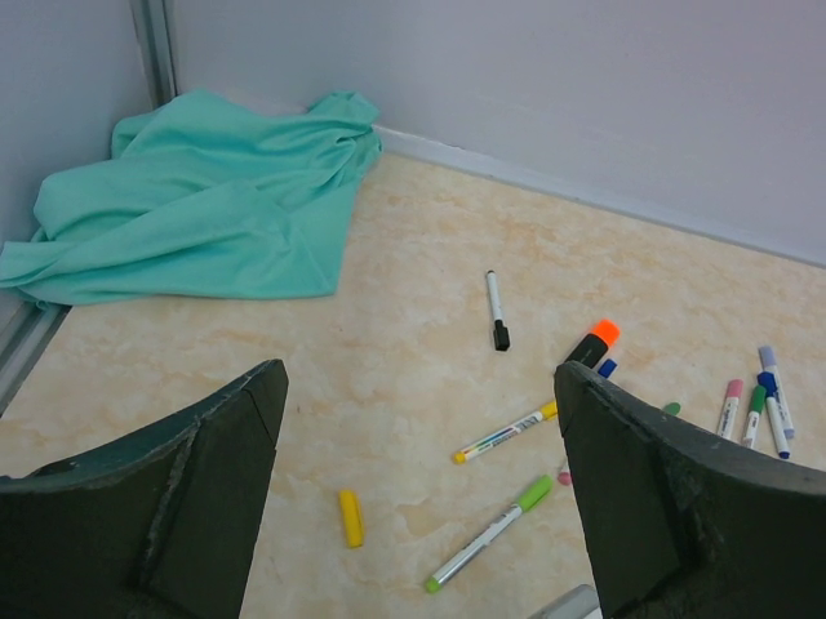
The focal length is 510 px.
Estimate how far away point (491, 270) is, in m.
0.59
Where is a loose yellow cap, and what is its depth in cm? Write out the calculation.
Position in the image: (350, 517)
Opposite edges: (347, 490), (357, 547)
Size in the image = √((357 − 347)² + (547 − 490)²) = 58 px
Physical size ≈ 4.2 cm
Distance from the camera = focal length × physical size / size in the image = 510 × 4.2 / 58 = 36.9 cm
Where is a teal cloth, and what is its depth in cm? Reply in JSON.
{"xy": [208, 208], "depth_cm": 49.4}
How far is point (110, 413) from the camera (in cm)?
39.1
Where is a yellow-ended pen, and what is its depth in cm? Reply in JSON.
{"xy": [506, 435], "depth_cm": 45.4}
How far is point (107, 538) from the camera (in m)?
0.07
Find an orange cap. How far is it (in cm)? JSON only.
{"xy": [605, 330], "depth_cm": 55.4}
